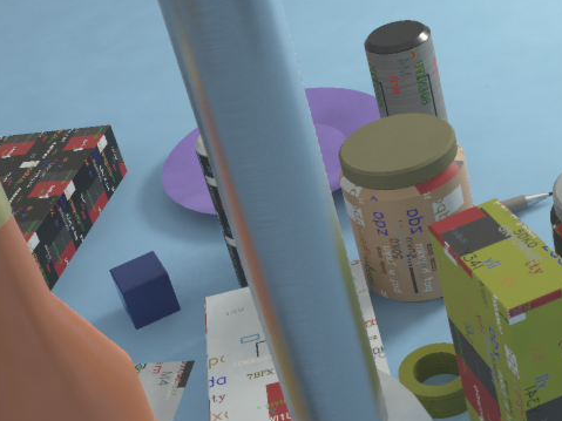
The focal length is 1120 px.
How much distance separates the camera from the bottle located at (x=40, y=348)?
About 18.9 inches
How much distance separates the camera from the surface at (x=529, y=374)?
About 21.0 inches
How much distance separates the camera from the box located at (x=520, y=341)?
About 20.6 inches
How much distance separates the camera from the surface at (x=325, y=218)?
About 18.1 inches
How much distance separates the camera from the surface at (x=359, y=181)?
About 30.2 inches
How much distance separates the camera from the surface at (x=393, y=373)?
About 29.7 inches
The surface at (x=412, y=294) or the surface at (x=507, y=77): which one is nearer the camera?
The surface at (x=412, y=294)
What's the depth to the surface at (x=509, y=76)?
About 41.9 inches
